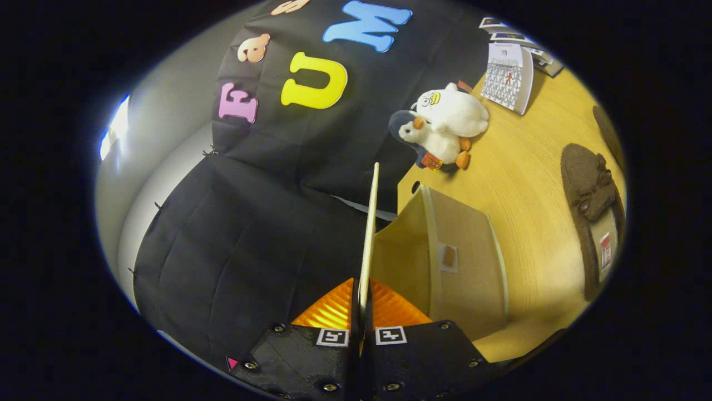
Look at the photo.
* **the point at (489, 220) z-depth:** 294 mm
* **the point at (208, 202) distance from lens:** 837 mm
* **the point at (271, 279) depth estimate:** 764 mm
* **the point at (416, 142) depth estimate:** 436 mm
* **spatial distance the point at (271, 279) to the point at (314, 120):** 931 mm
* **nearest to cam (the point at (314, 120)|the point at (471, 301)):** The point at (471, 301)
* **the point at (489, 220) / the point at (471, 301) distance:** 207 mm
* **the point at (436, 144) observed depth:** 414 mm
